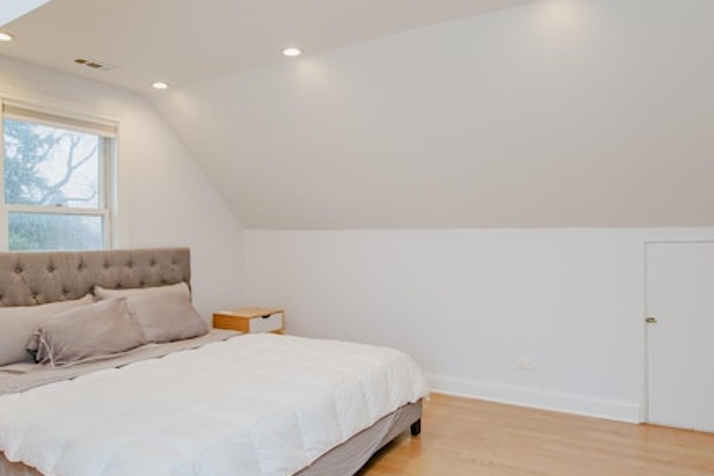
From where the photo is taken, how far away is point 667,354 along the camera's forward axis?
3607mm

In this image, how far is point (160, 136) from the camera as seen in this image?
4.36 metres

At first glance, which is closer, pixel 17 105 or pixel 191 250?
pixel 17 105

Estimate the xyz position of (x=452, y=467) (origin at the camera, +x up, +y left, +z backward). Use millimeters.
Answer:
(-1227, -505, -2875)

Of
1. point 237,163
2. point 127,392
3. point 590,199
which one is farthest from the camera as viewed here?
point 237,163

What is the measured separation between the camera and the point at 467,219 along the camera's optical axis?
4.13 metres

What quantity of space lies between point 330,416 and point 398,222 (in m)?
2.26

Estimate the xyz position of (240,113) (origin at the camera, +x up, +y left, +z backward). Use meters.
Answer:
(0.94, 0.89, -4.04)

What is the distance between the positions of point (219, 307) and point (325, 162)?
178 cm

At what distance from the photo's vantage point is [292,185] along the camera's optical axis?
4.48m

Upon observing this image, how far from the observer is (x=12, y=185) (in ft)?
11.1

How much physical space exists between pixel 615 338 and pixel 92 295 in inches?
141

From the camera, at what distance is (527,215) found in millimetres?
3901

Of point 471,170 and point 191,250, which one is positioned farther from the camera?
point 191,250

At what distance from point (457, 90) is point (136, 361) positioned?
244cm

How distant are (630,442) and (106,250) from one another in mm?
3692

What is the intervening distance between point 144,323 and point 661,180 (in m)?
3.35

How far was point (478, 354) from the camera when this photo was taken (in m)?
4.16

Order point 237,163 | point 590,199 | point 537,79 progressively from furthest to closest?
1. point 237,163
2. point 590,199
3. point 537,79

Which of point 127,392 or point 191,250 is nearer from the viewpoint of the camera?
point 127,392

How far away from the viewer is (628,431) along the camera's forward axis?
3.48m

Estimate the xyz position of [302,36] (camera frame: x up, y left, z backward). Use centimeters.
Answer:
(117, 32, -312)

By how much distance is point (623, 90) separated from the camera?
2.93m
